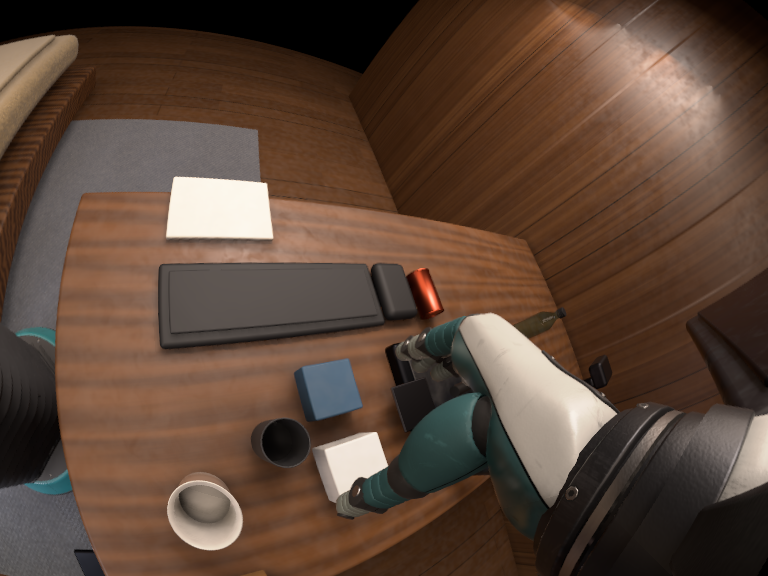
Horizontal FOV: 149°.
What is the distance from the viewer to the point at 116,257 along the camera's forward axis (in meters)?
0.36

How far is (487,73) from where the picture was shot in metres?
1.43

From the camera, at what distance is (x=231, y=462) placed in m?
0.35

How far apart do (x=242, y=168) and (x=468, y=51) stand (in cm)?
168.6

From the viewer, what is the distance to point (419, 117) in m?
1.93

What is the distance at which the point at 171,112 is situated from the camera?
137.4 centimetres

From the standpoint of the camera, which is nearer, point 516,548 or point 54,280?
point 54,280

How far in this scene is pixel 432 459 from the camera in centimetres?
8.9

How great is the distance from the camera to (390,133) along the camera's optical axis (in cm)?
219.6

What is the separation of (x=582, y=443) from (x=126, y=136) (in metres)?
2.11

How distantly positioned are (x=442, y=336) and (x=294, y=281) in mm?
428

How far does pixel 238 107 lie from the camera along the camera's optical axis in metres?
1.74

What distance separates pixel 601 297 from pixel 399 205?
5.012ft

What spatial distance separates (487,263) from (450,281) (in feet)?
0.88

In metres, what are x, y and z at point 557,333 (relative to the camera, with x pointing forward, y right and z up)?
(1.150, 0.774, -0.203)

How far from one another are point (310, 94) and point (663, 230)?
2.89 metres

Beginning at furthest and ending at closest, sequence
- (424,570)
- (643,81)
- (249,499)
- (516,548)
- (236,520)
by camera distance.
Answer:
(516,548)
(424,570)
(643,81)
(249,499)
(236,520)

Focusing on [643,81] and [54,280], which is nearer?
[54,280]

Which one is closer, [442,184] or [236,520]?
[236,520]

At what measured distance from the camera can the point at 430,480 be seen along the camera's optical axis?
9.2cm

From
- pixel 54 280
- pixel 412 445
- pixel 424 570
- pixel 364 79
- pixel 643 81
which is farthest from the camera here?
pixel 364 79

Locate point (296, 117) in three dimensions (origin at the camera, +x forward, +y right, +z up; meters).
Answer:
(2.044, -0.709, 1.382)

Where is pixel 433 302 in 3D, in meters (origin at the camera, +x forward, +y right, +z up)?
(0.672, 0.114, -0.033)
